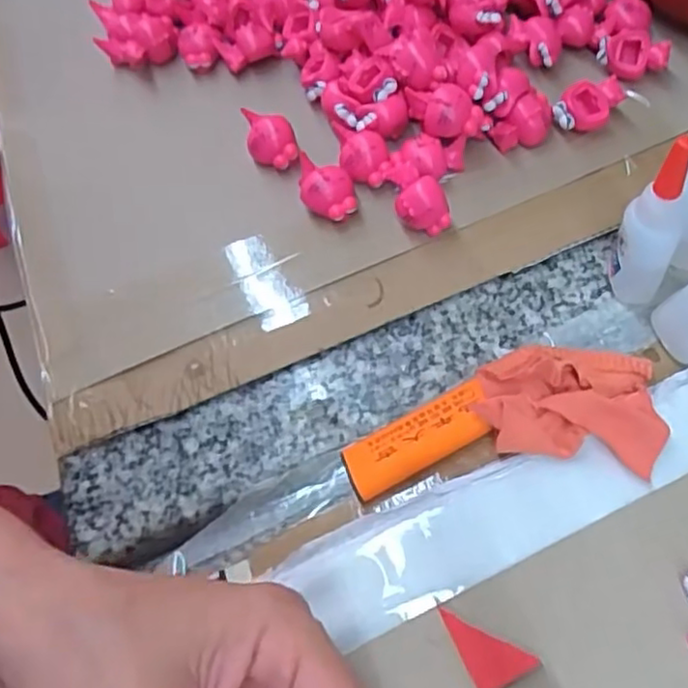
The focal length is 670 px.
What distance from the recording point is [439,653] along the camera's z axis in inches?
9.91

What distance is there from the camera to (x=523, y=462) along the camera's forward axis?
269 millimetres

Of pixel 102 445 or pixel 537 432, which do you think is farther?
pixel 102 445

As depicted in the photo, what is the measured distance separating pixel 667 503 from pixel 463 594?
0.275 feet

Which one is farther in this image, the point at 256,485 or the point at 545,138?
the point at 545,138

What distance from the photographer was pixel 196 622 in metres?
0.211

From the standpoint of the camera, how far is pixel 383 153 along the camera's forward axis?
1.060ft

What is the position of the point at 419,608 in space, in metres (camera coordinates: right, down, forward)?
(0.029, 0.093, 0.258)

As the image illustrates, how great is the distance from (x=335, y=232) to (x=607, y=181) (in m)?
0.138

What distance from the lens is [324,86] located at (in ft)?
1.136

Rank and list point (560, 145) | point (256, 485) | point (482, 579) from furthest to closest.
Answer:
1. point (560, 145)
2. point (256, 485)
3. point (482, 579)

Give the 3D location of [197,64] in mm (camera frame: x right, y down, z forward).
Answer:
(-84, -163, 378)

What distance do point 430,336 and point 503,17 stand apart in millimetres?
188

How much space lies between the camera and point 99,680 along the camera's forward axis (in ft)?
0.651

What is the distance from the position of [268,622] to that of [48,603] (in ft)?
0.208

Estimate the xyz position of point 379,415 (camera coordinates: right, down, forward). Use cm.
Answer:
(1.7, 2.9, 29.5)

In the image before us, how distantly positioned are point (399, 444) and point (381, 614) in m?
0.060

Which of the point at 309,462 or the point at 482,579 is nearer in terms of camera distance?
the point at 482,579

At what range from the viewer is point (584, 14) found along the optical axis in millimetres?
340

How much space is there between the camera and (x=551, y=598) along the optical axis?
25.1 cm

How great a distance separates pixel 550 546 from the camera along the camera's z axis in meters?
0.258

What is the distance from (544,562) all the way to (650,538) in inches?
1.57

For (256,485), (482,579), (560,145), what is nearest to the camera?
(482,579)
